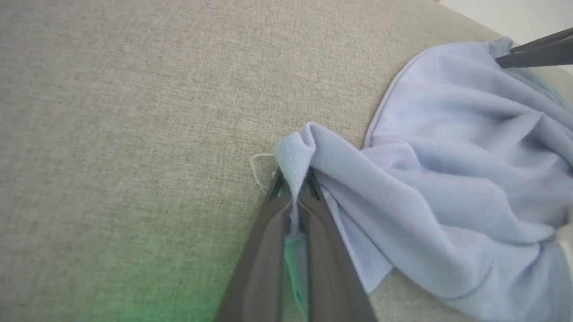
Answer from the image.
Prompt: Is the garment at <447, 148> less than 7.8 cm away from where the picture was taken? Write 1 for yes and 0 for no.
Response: 0

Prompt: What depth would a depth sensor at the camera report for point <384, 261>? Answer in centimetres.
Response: 10.2 cm.

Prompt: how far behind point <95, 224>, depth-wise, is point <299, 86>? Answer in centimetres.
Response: 5.1 cm.

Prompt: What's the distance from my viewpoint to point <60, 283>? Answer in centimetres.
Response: 7.0 cm.

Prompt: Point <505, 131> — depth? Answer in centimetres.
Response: 15.6 cm.

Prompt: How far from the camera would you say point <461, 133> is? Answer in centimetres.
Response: 15.1 cm.

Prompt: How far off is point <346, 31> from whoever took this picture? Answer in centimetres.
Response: 16.7 cm.

